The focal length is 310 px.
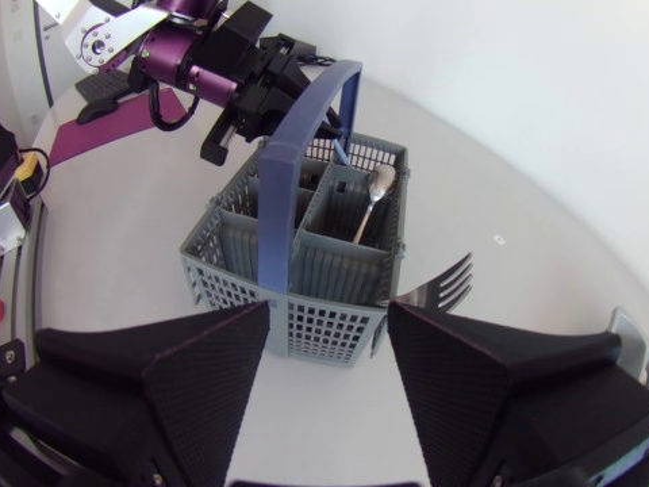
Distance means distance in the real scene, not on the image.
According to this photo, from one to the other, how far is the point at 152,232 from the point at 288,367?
24.8 centimetres

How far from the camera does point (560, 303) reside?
0.342m

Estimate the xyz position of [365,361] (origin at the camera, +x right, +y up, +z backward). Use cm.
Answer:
(3.9, -11.5, -28.0)

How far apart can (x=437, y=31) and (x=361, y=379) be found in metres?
0.776

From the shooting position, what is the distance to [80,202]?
14.98 inches

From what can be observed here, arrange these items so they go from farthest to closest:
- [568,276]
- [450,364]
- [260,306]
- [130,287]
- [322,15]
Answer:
[322,15], [568,276], [130,287], [260,306], [450,364]

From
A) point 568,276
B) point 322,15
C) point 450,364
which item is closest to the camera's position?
point 450,364

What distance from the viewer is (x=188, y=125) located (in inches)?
21.95

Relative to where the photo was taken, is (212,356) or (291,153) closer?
(212,356)

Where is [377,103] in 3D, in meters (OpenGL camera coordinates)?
(0.136, 0.358, -0.722)

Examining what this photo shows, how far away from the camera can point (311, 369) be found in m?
0.270

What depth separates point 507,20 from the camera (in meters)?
0.441

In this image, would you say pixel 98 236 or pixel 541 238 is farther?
pixel 541 238

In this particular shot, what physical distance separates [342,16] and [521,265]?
36.59 inches

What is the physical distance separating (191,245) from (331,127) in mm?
162

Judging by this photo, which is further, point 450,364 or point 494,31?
point 494,31

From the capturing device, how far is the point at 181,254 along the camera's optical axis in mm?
198

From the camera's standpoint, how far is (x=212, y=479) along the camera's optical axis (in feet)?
0.219

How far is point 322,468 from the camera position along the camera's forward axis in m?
0.207

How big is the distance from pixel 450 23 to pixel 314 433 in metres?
0.828

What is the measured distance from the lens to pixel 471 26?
52.0 centimetres

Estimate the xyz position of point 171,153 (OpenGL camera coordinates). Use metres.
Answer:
(-0.275, 0.157, -0.484)

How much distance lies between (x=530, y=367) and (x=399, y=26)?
2.966ft
